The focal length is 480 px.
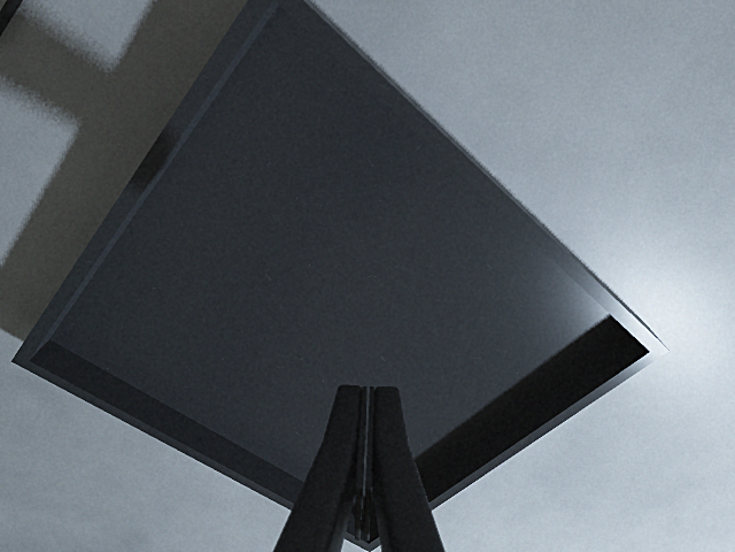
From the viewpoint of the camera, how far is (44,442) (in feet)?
0.812

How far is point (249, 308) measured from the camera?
20.3 centimetres

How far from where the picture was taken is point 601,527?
0.278 m

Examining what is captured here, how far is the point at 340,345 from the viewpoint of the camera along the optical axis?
0.697 feet

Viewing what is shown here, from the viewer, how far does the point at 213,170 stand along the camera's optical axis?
0.573 feet

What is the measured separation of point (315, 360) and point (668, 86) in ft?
0.557

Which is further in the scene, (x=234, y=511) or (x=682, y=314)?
(x=234, y=511)

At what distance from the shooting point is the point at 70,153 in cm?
17.5

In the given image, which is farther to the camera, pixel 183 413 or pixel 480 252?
pixel 183 413

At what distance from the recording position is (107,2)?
152mm

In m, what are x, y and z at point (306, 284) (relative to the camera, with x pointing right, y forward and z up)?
(-0.025, 0.197, -0.004)

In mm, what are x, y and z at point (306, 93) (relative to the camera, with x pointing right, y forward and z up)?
(-21, 162, 61)

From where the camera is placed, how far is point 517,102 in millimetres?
165

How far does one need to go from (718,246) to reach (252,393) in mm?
207

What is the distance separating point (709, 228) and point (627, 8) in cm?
9.0

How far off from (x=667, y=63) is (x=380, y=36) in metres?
0.095

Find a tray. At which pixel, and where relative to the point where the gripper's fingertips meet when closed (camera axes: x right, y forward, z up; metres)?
(326, 278), offset (-0.017, 0.066, 0.035)

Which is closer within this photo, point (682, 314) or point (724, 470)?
point (682, 314)
